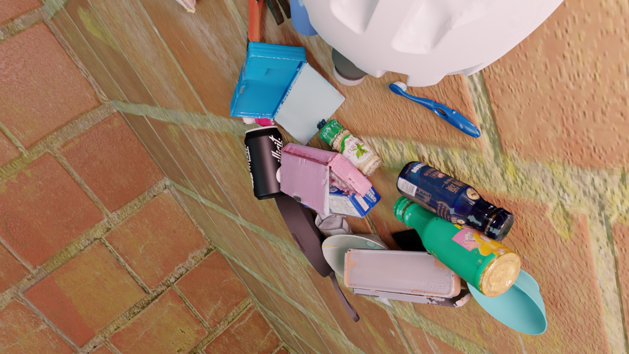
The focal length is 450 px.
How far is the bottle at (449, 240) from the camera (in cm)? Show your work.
Endpoints: (394, 203), (513, 283)
Actual size ≈ 20.6 cm
Apparent size = √((513 - 394)² + (283 - 203)²) = 143 px
Distance from the camera = focal length × actual size / apparent size = 450 × 20.6 / 143 = 64.8 cm
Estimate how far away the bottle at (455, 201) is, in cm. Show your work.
Endpoints: (399, 173), (510, 229)
Actual size ≈ 16.8 cm
Apparent size = √((510 - 399)² + (229 - 173)²) = 124 px
Distance from the camera = focal length × actual size / apparent size = 450 × 16.8 / 124 = 61.0 cm
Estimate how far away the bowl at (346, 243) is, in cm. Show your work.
Endpoints: (330, 266), (378, 237)
Actual size ≈ 11.5 cm
Apparent size = √((378 - 330)² + (266 - 237)²) = 56 px
Distance from the camera = focal length × actual size / apparent size = 450 × 11.5 / 56 = 92.4 cm
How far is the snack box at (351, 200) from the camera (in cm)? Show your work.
Endpoints: (328, 197), (380, 199)
Actual size ≈ 10.5 cm
Apparent size = √((380 - 328)² + (199 - 197)²) = 52 px
Distance from the camera = focal length × actual size / apparent size = 450 × 10.5 / 52 = 90.9 cm
